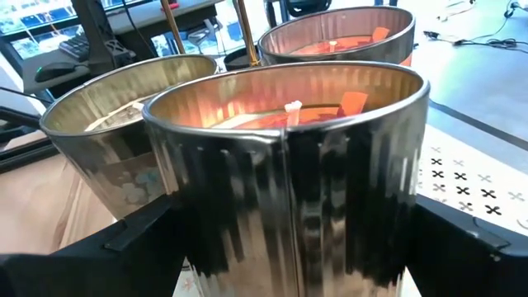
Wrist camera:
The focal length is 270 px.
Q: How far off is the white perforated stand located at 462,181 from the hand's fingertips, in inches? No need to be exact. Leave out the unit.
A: 4
